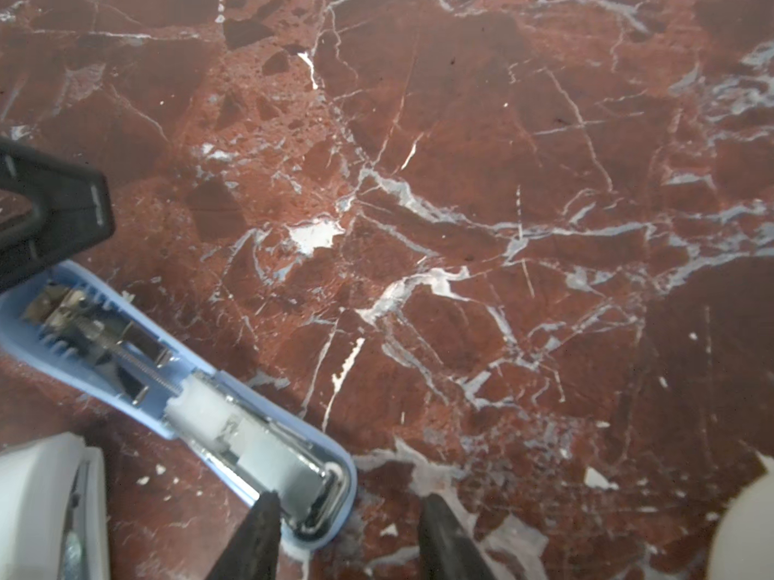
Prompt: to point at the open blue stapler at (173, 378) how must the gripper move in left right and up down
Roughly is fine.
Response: Move 5 cm left and 2 cm up.

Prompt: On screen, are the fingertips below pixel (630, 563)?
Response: No.

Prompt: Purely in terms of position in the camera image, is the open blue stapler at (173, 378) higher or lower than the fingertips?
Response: In the camera image, the open blue stapler at (173, 378) appears higher than the fingertips.

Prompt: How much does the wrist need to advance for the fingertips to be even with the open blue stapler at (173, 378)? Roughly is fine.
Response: 3 cm ahead.

